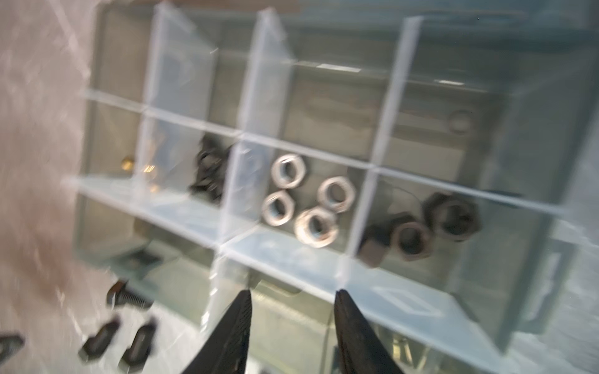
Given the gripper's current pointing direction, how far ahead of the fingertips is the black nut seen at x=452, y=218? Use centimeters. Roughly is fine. The black nut seen at x=452, y=218 lies ahead of the gripper tips, along the gripper axis, by 4 cm.
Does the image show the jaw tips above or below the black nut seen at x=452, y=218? The jaw tips appear below the black nut seen at x=452, y=218 in the image.
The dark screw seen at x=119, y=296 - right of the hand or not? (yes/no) No.
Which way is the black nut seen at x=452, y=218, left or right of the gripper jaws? To reach the black nut seen at x=452, y=218, the hand has to go right.
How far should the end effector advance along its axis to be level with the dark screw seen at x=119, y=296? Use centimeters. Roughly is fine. Looking down the gripper's axis, the fingertips are behind the dark screw seen at x=119, y=296 by 8 cm.
